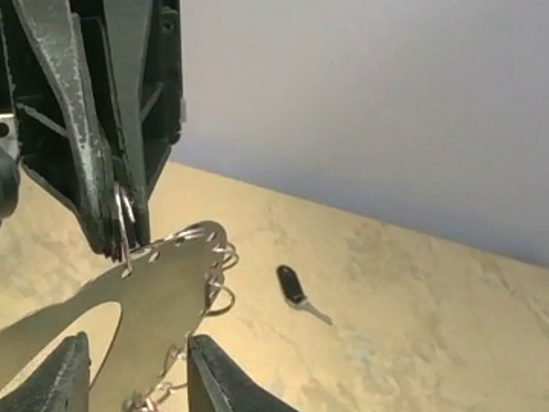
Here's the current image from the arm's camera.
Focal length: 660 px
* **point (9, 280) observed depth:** 53.3 cm
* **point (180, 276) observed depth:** 17.7 cm
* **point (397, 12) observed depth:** 72.3 cm
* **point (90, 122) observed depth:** 17.8 cm
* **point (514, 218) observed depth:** 92.8 cm
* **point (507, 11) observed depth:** 74.1 cm
